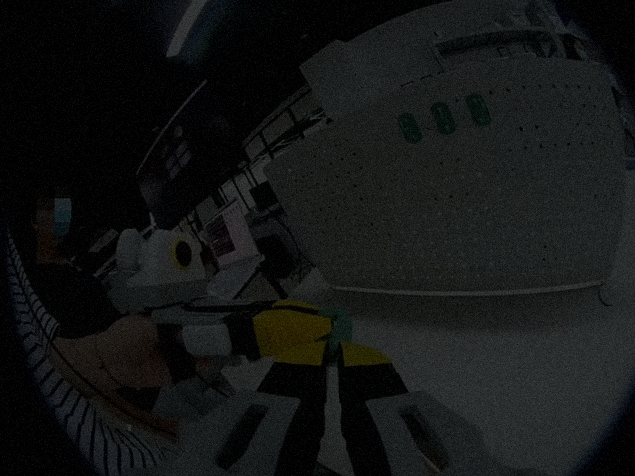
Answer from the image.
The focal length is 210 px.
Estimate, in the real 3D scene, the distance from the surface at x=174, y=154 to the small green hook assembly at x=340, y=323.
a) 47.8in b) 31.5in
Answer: b
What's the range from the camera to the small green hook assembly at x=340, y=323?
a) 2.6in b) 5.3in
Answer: b
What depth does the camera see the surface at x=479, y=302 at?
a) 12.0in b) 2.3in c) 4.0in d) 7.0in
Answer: a
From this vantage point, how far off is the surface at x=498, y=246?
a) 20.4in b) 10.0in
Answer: b
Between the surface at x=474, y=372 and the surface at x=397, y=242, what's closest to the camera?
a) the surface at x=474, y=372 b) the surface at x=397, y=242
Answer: a
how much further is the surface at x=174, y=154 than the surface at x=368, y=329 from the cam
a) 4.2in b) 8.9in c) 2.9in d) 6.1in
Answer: d
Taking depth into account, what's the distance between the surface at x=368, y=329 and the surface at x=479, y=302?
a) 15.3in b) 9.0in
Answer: b
